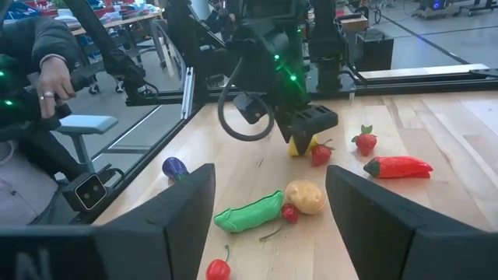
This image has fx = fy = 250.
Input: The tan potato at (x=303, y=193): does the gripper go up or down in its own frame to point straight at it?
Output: Down.
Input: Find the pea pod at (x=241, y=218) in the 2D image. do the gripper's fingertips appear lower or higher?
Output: Higher.
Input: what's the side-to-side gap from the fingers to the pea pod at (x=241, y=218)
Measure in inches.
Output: Left by 0.8 inches.
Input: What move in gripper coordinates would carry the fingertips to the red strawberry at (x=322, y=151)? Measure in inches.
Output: Right by 4.3 inches, then down by 4.3 inches, then forward by 11.1 inches.
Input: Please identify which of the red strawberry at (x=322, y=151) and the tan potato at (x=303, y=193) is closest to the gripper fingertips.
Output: The tan potato.
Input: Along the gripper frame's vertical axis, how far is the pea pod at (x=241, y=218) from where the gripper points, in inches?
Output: Down by 5.9 inches.
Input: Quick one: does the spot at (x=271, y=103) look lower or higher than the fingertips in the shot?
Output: Higher.
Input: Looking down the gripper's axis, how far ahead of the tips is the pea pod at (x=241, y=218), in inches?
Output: 6.4 inches.
